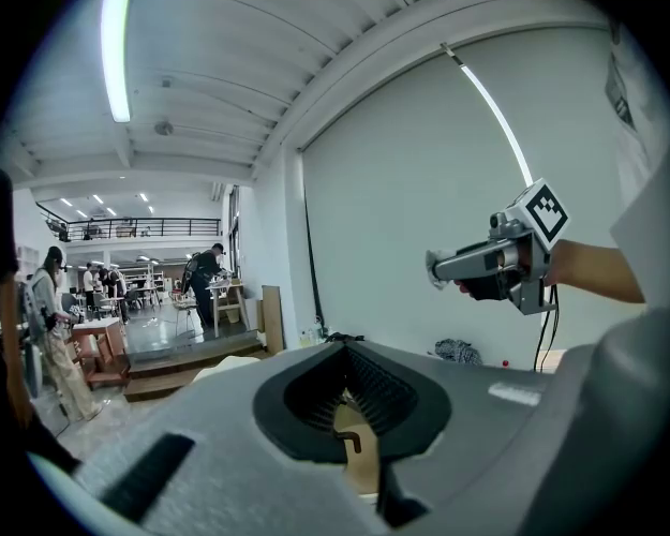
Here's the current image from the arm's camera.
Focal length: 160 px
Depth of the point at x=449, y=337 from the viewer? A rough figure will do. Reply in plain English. The point at x=449, y=337 appears at a camera distance of 776mm.
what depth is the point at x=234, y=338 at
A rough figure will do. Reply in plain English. The distance from the camera to the point at x=234, y=338 is 2104mm.
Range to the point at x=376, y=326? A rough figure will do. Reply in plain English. The camera is separated from the point at x=376, y=326 by 1186mm.
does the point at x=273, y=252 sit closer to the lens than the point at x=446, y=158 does no
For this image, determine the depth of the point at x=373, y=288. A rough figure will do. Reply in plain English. From where the picture was taken, the point at x=373, y=288 is about 1185mm away.
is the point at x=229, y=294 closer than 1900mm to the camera no
